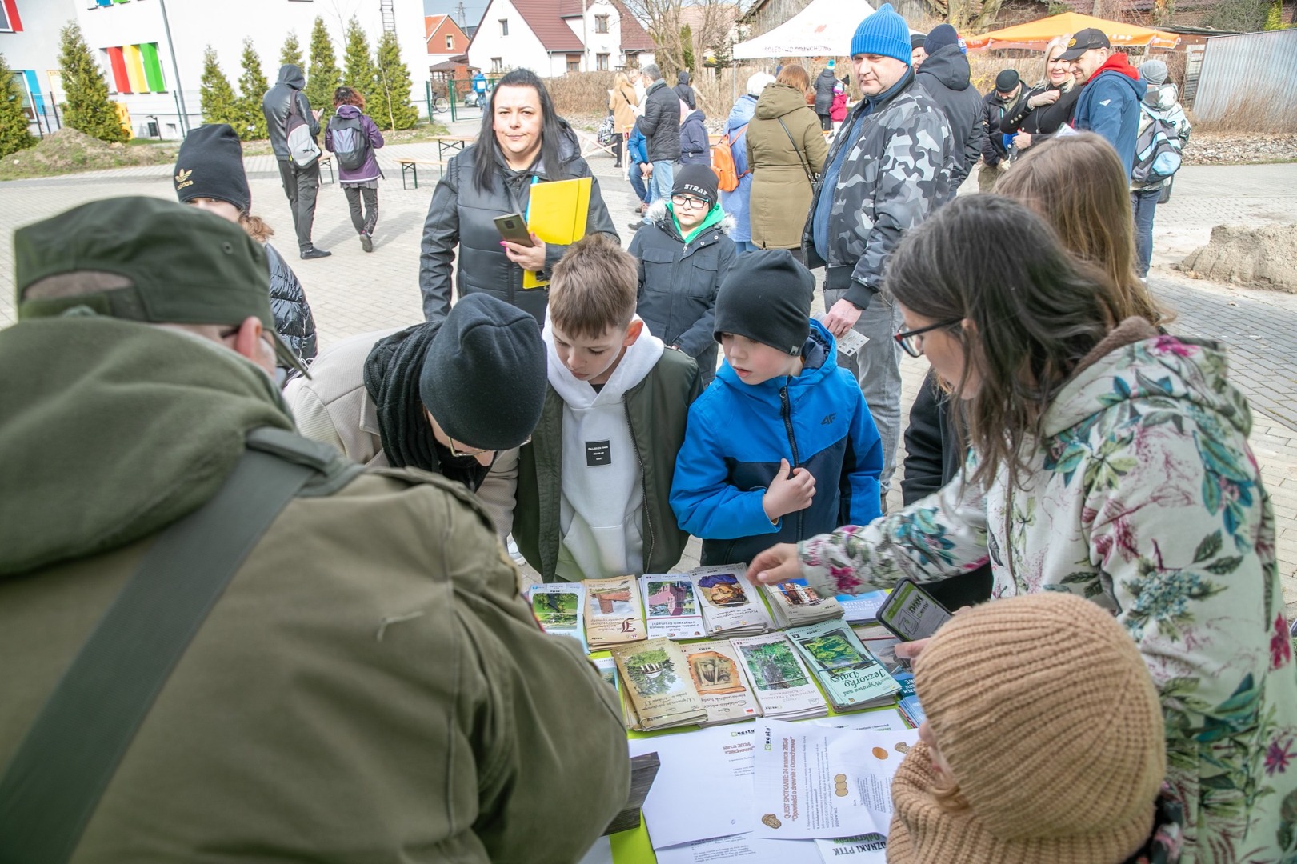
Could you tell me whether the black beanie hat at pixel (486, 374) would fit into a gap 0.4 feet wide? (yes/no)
No
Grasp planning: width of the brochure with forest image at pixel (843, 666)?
Around 0.3 feet
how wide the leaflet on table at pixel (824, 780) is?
Around 0.7 feet
